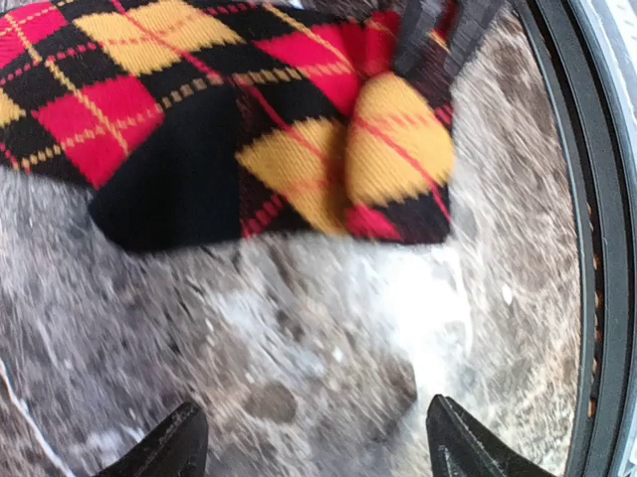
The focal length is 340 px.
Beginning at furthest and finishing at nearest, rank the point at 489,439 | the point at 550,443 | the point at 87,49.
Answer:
the point at 550,443 → the point at 87,49 → the point at 489,439

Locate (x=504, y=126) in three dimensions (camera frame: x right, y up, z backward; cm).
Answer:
(7.1, 4.1, -10.6)

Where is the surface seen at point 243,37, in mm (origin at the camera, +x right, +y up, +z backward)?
(-21, 63, -93)

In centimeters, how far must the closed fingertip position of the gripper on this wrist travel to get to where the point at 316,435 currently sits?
1.4

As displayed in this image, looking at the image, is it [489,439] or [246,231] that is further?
[246,231]

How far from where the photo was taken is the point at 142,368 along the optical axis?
0.313ft

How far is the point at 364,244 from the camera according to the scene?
4.00 inches

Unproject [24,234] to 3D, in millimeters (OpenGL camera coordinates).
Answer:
(-100, 2, -91)

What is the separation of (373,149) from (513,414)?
11.8cm

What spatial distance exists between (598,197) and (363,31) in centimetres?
12.0

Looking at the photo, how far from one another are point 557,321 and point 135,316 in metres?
0.154

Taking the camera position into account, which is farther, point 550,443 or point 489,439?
point 550,443

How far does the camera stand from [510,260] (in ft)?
0.350

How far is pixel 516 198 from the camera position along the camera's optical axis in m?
0.107

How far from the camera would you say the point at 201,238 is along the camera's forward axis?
3.78 inches

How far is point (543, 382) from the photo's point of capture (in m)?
0.109

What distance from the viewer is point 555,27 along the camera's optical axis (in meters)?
0.109

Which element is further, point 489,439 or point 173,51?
point 173,51

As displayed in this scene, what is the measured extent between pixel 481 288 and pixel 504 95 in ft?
0.237

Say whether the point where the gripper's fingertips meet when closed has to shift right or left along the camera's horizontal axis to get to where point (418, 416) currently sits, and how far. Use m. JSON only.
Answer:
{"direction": "right", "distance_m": 0.028}

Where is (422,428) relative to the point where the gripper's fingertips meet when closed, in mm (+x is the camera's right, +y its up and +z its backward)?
(28, 3, 13)

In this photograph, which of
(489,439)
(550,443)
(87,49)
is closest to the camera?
(489,439)

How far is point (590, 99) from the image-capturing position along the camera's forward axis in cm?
11.1

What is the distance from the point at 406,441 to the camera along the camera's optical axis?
0.104 metres

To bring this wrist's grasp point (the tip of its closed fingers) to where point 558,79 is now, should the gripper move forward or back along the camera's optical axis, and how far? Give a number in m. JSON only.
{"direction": "forward", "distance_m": 0.020}
